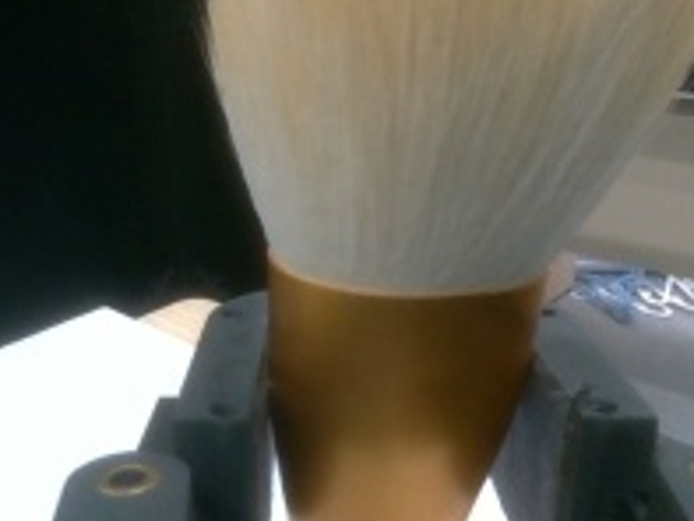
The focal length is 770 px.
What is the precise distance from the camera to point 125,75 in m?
1.417

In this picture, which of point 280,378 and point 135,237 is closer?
point 280,378

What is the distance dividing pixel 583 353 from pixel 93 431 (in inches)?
16.30

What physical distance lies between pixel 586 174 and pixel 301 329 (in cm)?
3.2

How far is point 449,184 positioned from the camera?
0.069m

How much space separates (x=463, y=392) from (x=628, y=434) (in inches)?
0.65

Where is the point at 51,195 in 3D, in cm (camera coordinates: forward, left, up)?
(135.3, 52.9, 11.6)

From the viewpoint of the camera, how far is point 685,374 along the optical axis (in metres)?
1.833

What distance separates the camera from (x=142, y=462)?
0.228 feet

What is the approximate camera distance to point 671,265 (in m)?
1.545

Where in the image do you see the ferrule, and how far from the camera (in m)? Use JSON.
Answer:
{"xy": [396, 410], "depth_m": 0.079}

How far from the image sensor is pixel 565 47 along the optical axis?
0.064 m

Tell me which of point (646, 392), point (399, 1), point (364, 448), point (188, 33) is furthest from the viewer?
point (646, 392)

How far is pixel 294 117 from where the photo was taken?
0.226 feet

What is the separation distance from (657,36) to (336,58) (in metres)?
0.028

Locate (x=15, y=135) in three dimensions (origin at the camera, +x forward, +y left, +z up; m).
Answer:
(1.274, 0.557, 0.210)

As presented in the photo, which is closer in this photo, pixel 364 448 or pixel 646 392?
pixel 364 448

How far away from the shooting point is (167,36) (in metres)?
1.391
